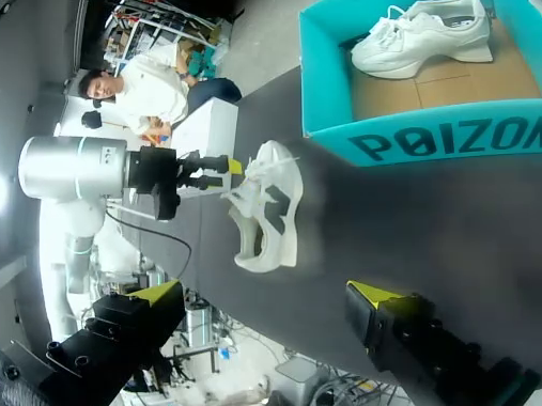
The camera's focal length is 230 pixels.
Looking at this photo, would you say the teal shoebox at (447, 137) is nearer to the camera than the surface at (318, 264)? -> Yep.
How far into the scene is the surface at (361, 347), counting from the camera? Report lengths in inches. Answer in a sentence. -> The depth of the surface at (361, 347) is 12.9 inches.
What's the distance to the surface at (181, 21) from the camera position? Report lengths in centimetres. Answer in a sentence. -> The distance between the lens and the surface at (181, 21) is 232.1 centimetres.
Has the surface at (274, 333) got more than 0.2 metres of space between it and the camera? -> Yep.
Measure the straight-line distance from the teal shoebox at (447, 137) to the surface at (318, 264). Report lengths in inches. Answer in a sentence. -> The actual distance between the teal shoebox at (447, 137) and the surface at (318, 264) is close to 12.8 inches.
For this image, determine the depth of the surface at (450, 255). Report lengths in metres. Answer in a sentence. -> Looking through the camera, the surface at (450, 255) is about 0.251 metres away.
